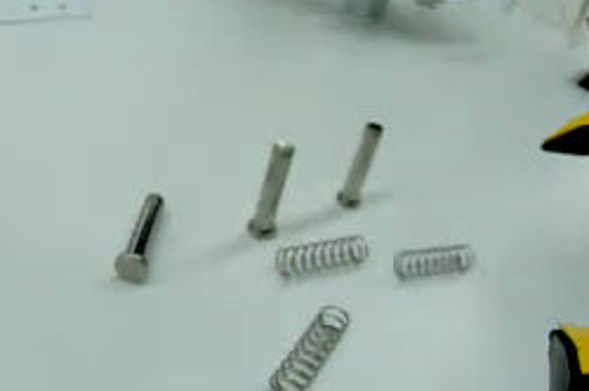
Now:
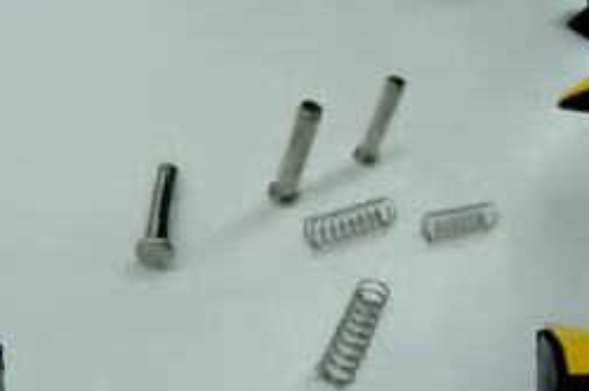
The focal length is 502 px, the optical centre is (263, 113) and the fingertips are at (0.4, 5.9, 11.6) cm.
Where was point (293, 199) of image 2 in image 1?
[270, 232]
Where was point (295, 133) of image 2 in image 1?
[270, 169]
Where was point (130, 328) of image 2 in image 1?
[102, 333]
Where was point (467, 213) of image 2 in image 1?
[443, 254]
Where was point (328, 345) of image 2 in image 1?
[283, 361]
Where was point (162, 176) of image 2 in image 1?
[148, 204]
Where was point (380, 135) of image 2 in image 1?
[361, 179]
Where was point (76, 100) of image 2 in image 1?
[79, 136]
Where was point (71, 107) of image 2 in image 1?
[74, 142]
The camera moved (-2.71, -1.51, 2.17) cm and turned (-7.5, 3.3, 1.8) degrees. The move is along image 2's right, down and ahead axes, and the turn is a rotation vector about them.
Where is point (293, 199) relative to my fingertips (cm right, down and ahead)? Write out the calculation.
Same point in image 1: (270, 232)
Lens distortion: small
With the camera's turn undone = (270, 232) rotated by (7.5, -3.3, -1.8) degrees = (244, 165)
Shift in x = 244 − 293 = -49 px
Pixels from centre = 244 − 263 = -19 px
Depth = (focal length × move right − pixels from centre × move ahead) / shift = (502 × (-2.71) − (-19) × 2.17) / (-49) = (-1360.42 − (-41.23)) / (-49) = -1319.19 / (-49) = 26.9 cm
Right of the camera = (x − centre x) × depth / focal length = (293 − 263) × 26.9 / 502 = 1.6 cm
Down from the camera = (y − centre y) × depth / focal length = (199 − 113) × 26.9 / 502 = 4.6 cm
Offset = (right, down, depth) − fingertips = (1.6, 4.6, 26.9) − (0.4, 5.9, 11.6) = (1.2, -1.3, 15.3) cm
Between the fingers? no
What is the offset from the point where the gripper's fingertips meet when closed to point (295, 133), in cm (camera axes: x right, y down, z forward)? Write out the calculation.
Same point in image 1: (270, 169)
Lens distortion: small
With the camera's turn undone = (270, 169) rotated by (7.5, -3.3, -1.8) degrees = (242, 103)
Shift in x = 242 − 295 = -53 px
Pixels from centre = 242 − 263 = -21 px
Depth = (focal length × move right − pixels from centre × move ahead) / shift = (502 × (-2.71) − (-21) × 2.17) / (-53) = (-1360.42 − (-45.57)) / (-53) = -1314.85 / (-53) = 24.8 cm
Right of the camera = (x − centre x) × depth / focal length = (295 − 263) × 24.8 / 502 = 1.6 cm
Down from the camera = (y − centre y) × depth / focal length = (133 − 113) × 24.8 / 502 = 1.0 cm
Offset = (right, down, depth) − fingertips = (1.6, 1.0, 24.8) − (0.4, 5.9, 11.6) = (1.2, -4.9, 13.2) cm
Between the fingers? no
